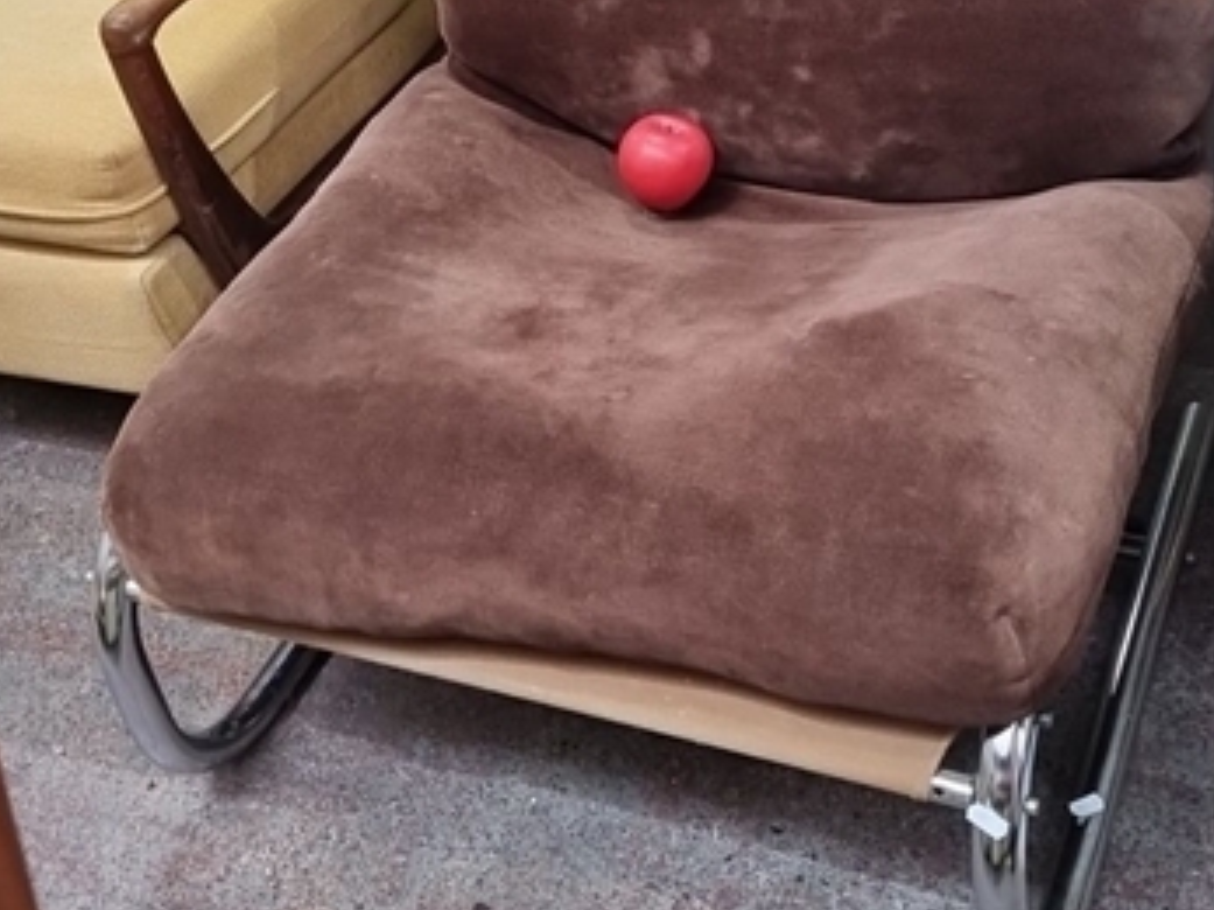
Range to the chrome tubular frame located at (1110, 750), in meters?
2.04
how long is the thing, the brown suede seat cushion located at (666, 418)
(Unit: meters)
0.62
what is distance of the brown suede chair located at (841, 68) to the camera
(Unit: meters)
2.13
